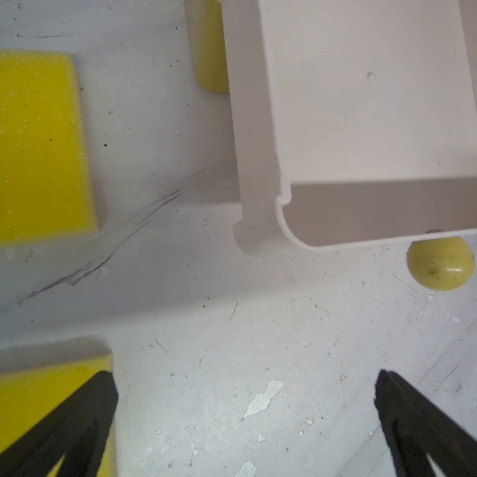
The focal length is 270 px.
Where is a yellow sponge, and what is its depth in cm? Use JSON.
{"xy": [14, 144], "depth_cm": 16.2}
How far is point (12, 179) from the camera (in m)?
0.16
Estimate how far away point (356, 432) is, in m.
0.22
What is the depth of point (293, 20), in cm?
15.8
